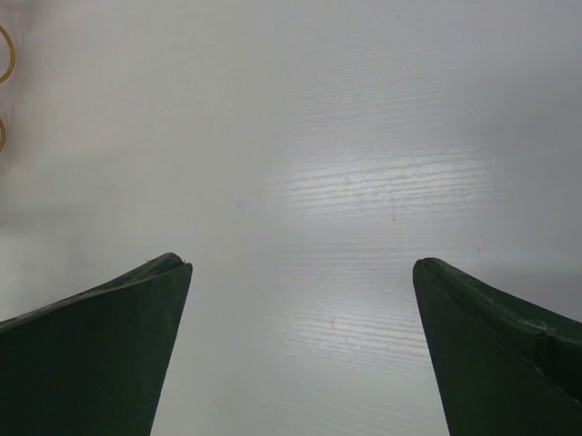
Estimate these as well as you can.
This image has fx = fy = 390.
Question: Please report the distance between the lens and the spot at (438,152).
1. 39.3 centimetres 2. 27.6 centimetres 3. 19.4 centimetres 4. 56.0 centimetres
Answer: 2.

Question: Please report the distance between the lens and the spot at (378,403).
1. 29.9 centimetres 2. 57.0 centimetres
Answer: 1.

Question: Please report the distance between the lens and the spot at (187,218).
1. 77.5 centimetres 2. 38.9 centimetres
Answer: 2.

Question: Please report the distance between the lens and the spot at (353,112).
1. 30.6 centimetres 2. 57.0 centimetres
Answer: 1.

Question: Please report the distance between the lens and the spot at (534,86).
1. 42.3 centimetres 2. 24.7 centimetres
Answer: 2.

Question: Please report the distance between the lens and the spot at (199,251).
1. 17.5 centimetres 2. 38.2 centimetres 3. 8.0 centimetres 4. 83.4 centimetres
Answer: 2.

